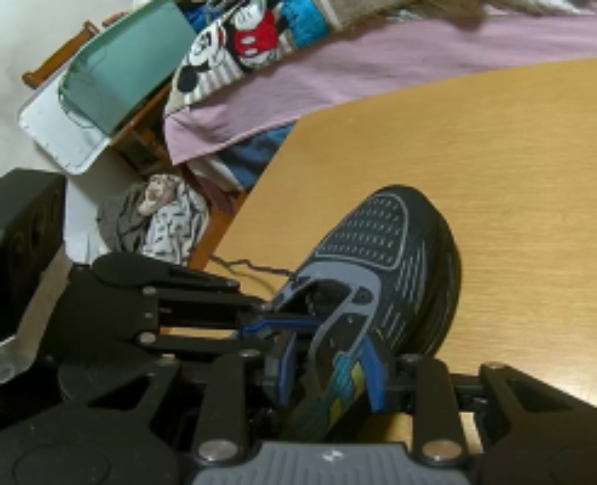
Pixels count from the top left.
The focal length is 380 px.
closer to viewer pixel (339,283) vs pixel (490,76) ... Pixel (339,283).
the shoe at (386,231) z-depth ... 22.5 centimeters.
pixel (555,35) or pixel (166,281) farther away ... Pixel (555,35).
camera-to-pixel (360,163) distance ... 39.3 centimeters.
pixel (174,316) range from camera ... 18.4 centimeters.
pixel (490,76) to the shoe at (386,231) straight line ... 27.7 centimeters.
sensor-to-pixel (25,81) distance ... 117.4 centimeters.
